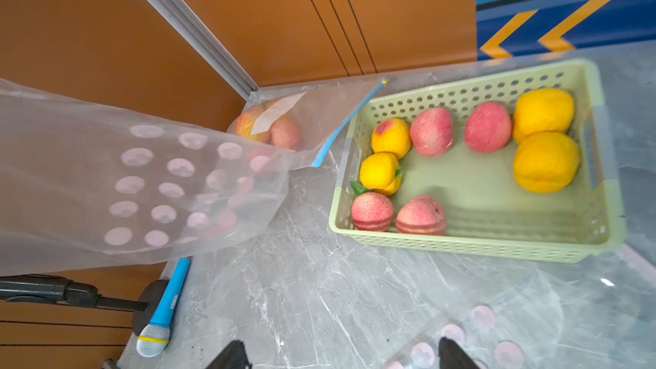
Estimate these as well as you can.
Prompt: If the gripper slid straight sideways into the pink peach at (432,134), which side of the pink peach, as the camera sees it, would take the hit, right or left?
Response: left

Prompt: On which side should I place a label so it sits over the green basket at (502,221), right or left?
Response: right

